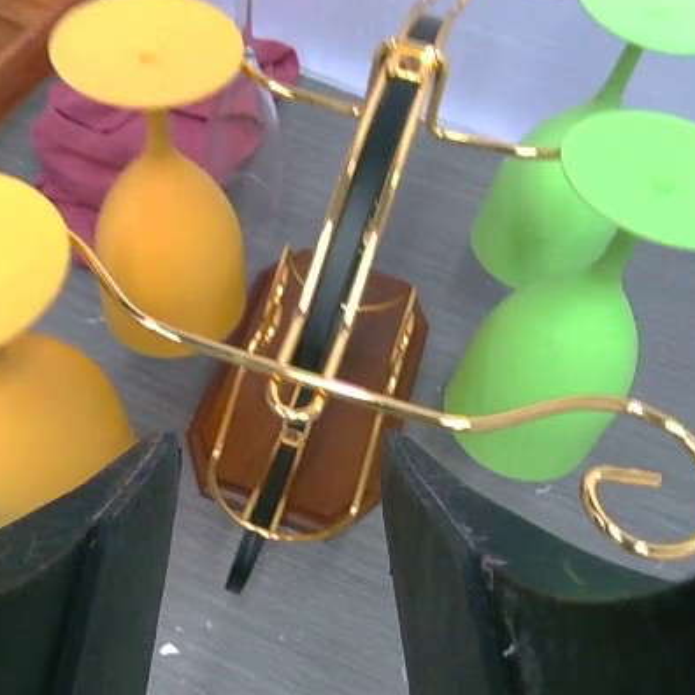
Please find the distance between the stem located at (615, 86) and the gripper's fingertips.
314 mm.

